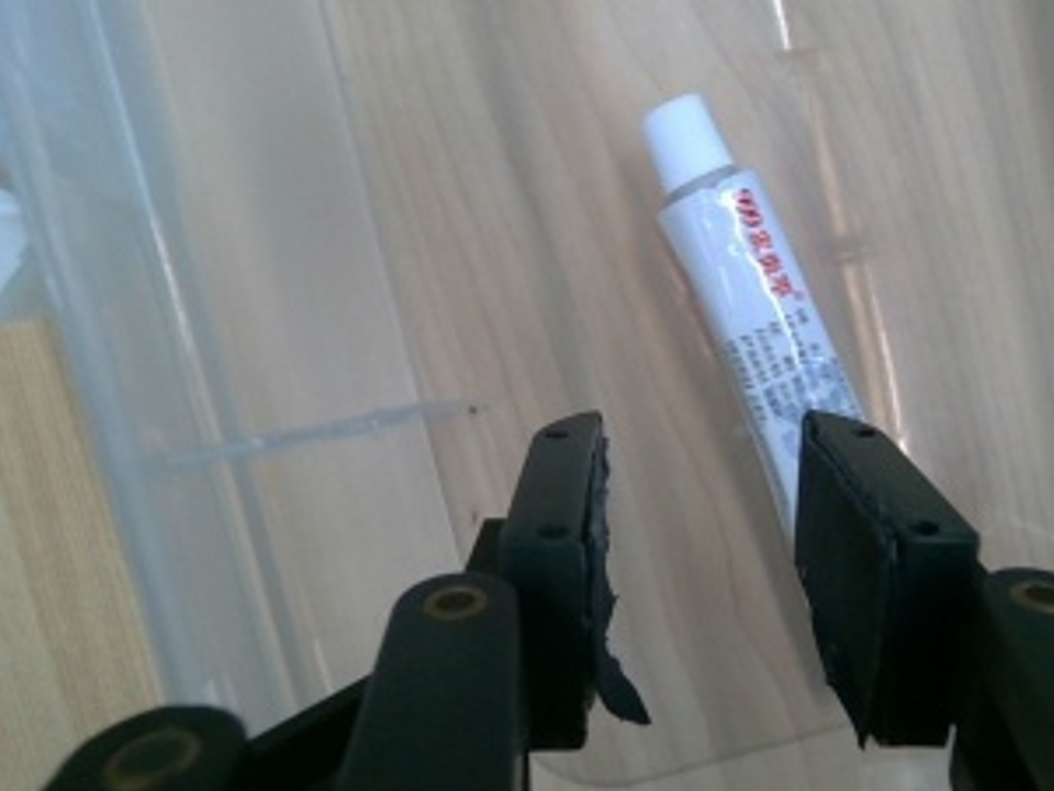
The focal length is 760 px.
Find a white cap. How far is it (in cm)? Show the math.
Location: (688, 152)
Opposite edges: (666, 103), (698, 176)
Apparent size = sqrt((698 - 666)**2 + (176 - 103)**2) = 80 px
Physical size ~ 1.6 cm
Distance = focal length * physical size / apparent size = 760 * 1.6 / 80 = 15.2 cm
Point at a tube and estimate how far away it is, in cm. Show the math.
Location: (719, 222)
Opposite edges: (713, 324), (807, 286)
Apparent size = sqrt((807 - 713)**2 + (324 - 286)**2) = 101 px
Physical size ~ 1.9 cm
Distance = focal length * physical size / apparent size = 760 * 1.9 / 101 = 14.3 cm
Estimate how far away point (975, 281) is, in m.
0.17
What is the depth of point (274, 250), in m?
0.16
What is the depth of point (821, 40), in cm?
16.5
